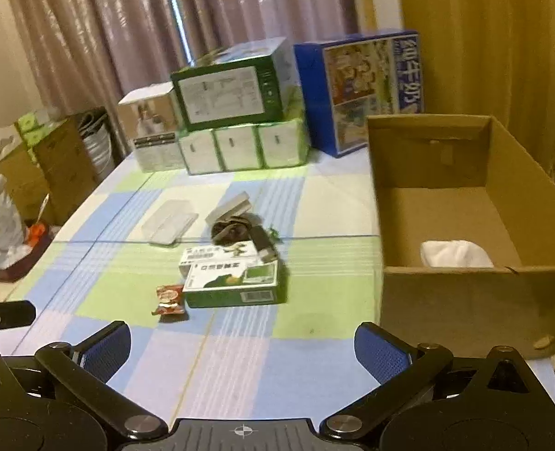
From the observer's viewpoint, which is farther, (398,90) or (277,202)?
(398,90)

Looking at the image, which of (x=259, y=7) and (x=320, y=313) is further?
(x=259, y=7)

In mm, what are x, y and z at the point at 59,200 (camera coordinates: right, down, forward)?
(-888, -115, 1214)

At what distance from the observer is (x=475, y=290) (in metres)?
0.23

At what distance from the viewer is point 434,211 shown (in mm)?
494

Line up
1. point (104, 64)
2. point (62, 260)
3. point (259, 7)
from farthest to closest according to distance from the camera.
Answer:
point (104, 64) → point (259, 7) → point (62, 260)

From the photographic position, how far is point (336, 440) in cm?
5.4

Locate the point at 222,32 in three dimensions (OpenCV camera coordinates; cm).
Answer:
(-23.9, -91.6, 143.3)

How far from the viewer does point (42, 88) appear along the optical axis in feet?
5.27

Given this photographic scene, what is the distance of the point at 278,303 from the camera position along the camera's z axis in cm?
40.4

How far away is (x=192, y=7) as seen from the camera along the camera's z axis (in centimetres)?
133.9

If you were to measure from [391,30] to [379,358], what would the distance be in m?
0.74

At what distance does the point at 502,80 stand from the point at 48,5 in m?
2.11

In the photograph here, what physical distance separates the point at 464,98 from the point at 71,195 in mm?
1496

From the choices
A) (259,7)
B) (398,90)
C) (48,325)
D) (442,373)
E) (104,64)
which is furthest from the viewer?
(104,64)

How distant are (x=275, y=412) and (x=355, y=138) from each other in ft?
1.79

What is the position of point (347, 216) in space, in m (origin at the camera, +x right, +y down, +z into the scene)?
(0.107, -0.014, 0.523)

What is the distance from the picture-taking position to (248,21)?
1398mm

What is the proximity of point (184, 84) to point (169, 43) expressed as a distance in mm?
1107

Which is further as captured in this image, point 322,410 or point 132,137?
point 132,137

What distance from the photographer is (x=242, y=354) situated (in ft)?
1.15

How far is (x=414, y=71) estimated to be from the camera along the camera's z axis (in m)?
0.67

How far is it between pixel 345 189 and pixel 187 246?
11.04 inches
